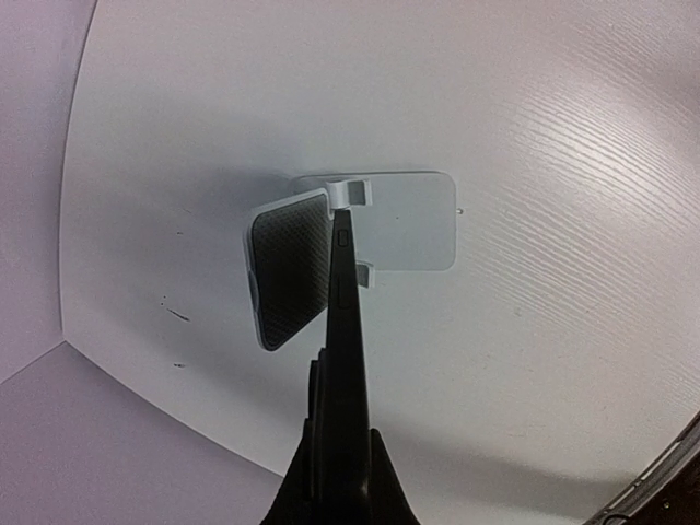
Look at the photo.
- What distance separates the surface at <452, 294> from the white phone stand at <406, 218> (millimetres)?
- Just about 65 mm.
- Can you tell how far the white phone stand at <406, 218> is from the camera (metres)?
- 0.244 m.
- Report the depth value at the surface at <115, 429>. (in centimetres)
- Roughly 35.9 cm.
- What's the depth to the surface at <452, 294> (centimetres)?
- Close to 25.7 cm.
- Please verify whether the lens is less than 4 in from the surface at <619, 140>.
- no
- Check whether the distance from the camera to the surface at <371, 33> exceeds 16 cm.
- yes
